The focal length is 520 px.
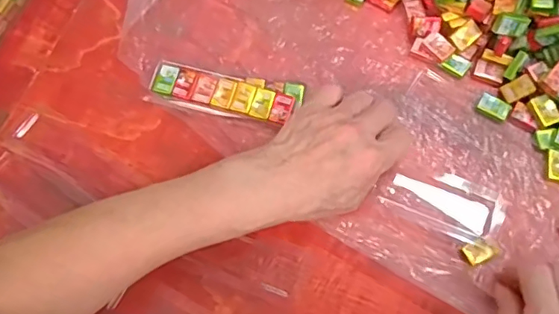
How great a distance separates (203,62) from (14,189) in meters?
0.19

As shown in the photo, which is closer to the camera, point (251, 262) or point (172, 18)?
point (251, 262)

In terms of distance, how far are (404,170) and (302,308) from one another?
0.454ft

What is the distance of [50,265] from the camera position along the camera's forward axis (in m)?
0.32

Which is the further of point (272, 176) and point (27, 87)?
point (27, 87)

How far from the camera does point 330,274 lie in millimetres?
411

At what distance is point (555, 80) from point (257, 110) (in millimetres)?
243

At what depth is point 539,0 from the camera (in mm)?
410

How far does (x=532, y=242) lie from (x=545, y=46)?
0.16 m

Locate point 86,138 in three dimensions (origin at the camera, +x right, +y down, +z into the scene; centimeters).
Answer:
(-16.7, -1.6, 45.7)

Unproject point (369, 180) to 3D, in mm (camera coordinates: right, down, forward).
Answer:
(63, 17, 366)

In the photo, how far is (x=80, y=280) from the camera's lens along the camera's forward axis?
32.8cm

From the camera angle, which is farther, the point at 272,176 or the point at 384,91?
the point at 384,91

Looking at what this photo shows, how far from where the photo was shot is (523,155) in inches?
16.63

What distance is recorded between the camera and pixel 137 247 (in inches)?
13.12

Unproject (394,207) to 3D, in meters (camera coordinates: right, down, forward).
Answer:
(0.093, 0.041, 0.418)

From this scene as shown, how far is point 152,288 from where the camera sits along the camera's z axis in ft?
1.36

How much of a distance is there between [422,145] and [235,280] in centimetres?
18.9

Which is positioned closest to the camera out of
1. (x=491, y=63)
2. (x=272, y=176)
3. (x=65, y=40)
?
(x=272, y=176)

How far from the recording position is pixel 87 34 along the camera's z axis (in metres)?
0.48

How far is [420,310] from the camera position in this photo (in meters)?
0.40

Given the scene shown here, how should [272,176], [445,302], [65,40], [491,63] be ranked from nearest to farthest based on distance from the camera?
[272,176]
[445,302]
[491,63]
[65,40]

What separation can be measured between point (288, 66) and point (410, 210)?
164 mm
